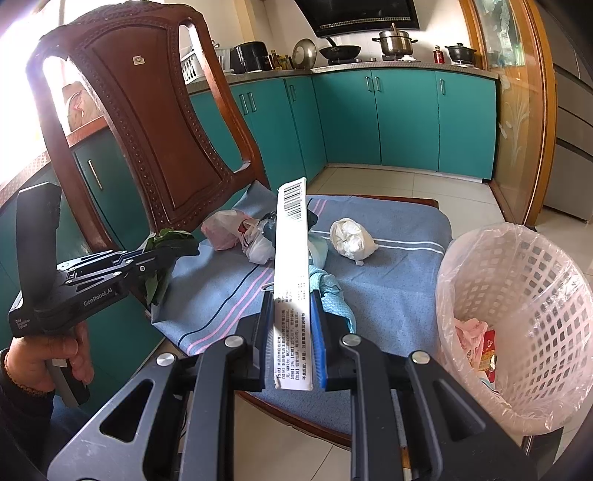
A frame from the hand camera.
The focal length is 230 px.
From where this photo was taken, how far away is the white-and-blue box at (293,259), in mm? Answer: The depth is 133 millimetres.
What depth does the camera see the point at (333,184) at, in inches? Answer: I'd say 58.7 inches.
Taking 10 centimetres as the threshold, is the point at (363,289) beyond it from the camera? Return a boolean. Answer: True
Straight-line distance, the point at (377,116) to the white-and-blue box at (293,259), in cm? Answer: Around 152.7 centimetres, point to point.
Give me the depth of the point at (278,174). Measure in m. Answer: Close to 1.195 metres.
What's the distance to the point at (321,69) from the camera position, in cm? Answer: Looks like 121.8 centimetres.
